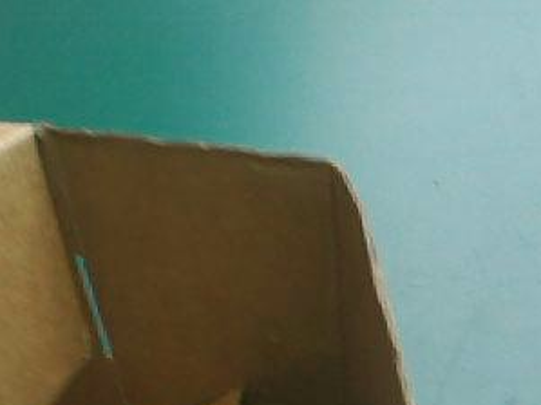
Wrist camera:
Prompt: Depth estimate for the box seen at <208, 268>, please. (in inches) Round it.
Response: 13 in

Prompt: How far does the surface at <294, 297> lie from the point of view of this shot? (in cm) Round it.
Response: 32 cm

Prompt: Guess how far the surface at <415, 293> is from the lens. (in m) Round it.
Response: 0.46 m

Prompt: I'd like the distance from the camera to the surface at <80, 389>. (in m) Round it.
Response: 0.39 m

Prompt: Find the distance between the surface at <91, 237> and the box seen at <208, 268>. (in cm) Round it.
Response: 5 cm

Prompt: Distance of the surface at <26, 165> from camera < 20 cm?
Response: no

